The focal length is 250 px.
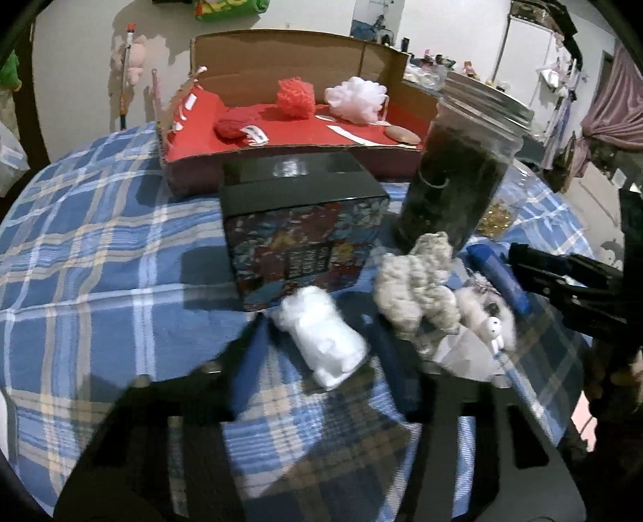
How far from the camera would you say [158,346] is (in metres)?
0.102

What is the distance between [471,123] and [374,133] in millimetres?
248

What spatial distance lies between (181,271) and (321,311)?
88mm

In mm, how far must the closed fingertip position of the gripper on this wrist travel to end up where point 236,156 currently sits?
124

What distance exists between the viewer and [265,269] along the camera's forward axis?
0.105m

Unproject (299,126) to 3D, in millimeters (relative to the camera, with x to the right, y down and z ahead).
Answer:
(-26, -169, 293)

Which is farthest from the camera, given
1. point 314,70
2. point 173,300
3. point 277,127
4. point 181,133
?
point 314,70

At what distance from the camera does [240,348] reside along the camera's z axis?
8.5cm

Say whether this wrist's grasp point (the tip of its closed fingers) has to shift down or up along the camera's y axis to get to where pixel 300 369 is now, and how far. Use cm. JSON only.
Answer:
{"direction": "down", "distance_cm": 1.9}

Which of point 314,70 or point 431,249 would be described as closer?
point 431,249

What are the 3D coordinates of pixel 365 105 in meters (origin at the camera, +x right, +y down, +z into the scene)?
(0.066, -0.219, 0.307)

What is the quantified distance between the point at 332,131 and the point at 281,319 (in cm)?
26.6

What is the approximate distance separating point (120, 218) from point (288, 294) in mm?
157

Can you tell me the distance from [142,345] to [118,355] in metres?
0.018

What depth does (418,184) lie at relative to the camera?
0.142 metres

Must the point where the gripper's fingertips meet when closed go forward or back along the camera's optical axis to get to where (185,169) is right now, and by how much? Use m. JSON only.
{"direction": "forward", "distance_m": 0.023}

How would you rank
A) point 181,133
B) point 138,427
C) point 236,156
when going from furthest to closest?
point 181,133
point 236,156
point 138,427

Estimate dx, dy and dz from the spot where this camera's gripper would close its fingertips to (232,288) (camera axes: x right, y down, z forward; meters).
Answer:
(-0.048, -0.017, 0.001)

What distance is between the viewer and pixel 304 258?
0.109 m

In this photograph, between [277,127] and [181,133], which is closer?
[181,133]

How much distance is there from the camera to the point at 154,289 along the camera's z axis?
0.120 m

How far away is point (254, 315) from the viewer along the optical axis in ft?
0.411

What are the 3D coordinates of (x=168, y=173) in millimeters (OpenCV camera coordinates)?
(-110, -61, 151)

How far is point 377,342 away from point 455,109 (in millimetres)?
125

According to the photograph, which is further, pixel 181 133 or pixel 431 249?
pixel 181 133

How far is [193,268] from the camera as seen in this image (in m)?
0.135

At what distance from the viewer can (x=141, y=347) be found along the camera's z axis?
0.098 metres
